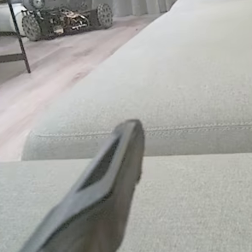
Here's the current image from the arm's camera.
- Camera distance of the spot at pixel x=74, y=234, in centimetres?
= 8.1
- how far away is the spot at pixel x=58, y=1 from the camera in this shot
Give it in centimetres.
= 351.5
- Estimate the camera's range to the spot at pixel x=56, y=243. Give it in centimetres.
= 7.9
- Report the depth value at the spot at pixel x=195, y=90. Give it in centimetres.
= 69.8
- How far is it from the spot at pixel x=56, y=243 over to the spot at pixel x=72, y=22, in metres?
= 3.551
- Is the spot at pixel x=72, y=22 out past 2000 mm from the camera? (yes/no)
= Yes
